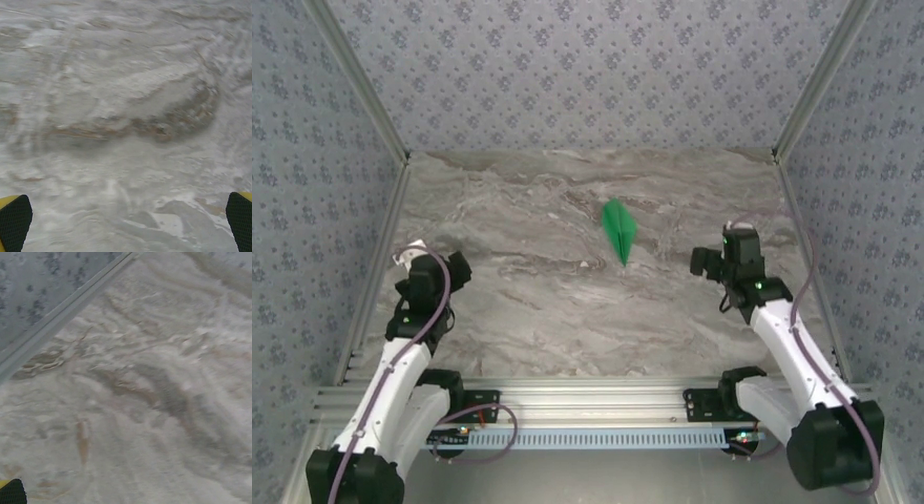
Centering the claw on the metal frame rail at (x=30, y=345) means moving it 145 mm left and 1 mm up.
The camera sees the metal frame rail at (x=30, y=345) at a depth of 318 mm.
